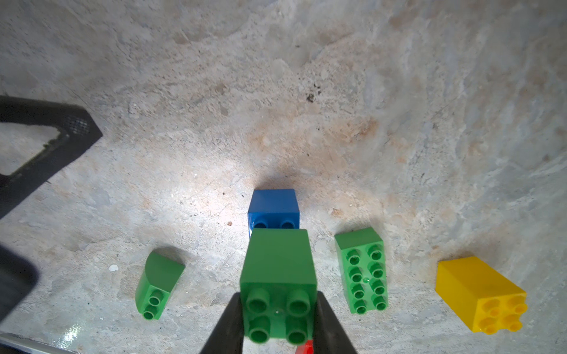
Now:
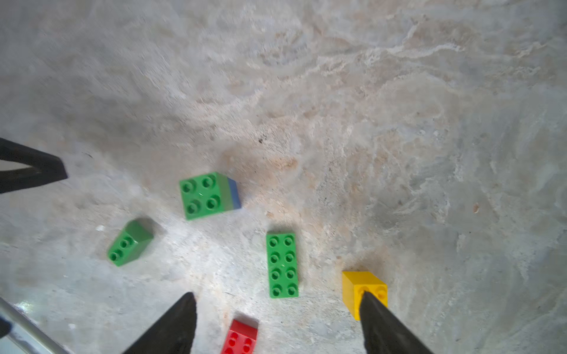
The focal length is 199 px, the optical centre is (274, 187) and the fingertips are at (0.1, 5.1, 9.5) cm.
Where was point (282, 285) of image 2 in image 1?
[366, 299]
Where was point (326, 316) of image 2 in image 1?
[413, 307]
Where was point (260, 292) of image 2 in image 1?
[332, 298]
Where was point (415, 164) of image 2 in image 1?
out of view
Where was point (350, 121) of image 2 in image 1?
[486, 17]
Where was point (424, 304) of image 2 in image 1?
[542, 278]
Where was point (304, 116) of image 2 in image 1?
[391, 27]
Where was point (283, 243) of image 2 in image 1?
[369, 257]
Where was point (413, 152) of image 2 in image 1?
out of view
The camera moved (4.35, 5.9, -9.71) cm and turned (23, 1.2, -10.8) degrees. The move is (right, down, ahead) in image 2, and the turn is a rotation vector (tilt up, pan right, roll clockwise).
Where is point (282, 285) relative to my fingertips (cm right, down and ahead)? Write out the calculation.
Match in image 1: (366, 299)
Lens distortion: small
Without the rotation = (366, 299) rotated by (-23, -1.2, 10.8) degrees = (359, 469)
Parallax in y = 469 - 285 = 184 px
Pixels from centre = 469 - 187 = 282 px
Depth = (focal length * move down - pixels from centre * move ahead) / parallax = (199 * 5.9 - 282 * (-9.71)) / 184 = (1174.1 - (-2738.22)) / 184 = 3912.32 / 184 = 21.3 cm
Right of the camera: about 0.8 cm
Down from the camera: about 9.7 cm
Offset = (right, down, depth) - fingertips = (0.8, 9.7, 21.3) - (0.1, 5.1, 9.5) = (0.7, 4.6, 11.8) cm
Would the fingertips close on that exact spot? no
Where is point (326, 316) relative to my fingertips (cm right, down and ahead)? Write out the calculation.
Match in image 1: (413, 307)
Lens distortion: small
Without the rotation = (413, 307) rotated by (-23, -1.2, 10.8) degrees = (428, 501)
Parallax in y = 501 - 316 = 185 px
Pixels from centre = 501 - 187 = 314 px
Depth = (focal length * move down - pixels from centre * move ahead) / parallax = (199 * 5.9 - 314 * (-9.71)) / 185 = (1174.1 - (-3048.94)) / 185 = 4223.04 / 185 = 22.8 cm
Right of the camera: about 6.0 cm
Down from the camera: about 13.7 cm
Offset = (right, down, depth) - fingertips = (6.0, 13.7, 22.8) - (0.1, 5.1, 9.5) = (5.9, 8.6, 13.3) cm
Would the fingertips close on that exact spot? no
